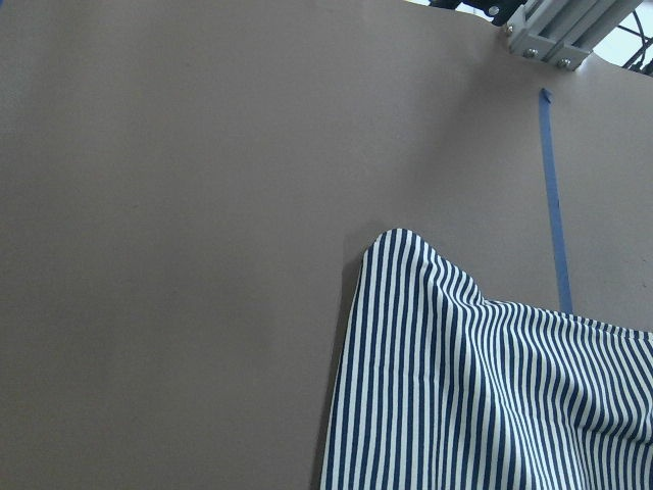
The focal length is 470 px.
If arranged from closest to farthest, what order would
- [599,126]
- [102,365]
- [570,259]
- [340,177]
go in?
[102,365] → [340,177] → [570,259] → [599,126]

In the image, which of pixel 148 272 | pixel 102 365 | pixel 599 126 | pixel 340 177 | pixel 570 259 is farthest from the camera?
pixel 599 126

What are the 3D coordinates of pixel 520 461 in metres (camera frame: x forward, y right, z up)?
(0.259, 0.106, -0.117)

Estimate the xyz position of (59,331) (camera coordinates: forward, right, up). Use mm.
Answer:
(238, -134, -42)

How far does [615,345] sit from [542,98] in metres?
0.203

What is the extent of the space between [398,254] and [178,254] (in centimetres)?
13.1

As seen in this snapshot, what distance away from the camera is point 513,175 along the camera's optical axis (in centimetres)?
35.3

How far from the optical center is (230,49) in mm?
326

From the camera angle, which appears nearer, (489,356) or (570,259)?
(489,356)

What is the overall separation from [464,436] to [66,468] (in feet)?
0.666

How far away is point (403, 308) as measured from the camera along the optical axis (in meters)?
0.285

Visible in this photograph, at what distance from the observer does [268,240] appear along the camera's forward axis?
0.932 feet

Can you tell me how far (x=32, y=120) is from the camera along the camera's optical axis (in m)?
0.272

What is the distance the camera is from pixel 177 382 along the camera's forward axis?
24.3 cm

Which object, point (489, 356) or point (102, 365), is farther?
point (489, 356)

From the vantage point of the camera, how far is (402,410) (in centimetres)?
26.5

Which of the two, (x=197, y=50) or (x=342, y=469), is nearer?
(x=342, y=469)

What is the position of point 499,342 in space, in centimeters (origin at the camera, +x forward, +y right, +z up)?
(29.5, 10.7, -5.9)

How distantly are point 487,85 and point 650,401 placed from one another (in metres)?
0.255

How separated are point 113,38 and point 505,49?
305 mm

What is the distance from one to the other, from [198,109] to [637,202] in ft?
1.118

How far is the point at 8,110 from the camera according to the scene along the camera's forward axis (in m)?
0.270

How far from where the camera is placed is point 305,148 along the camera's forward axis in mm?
313
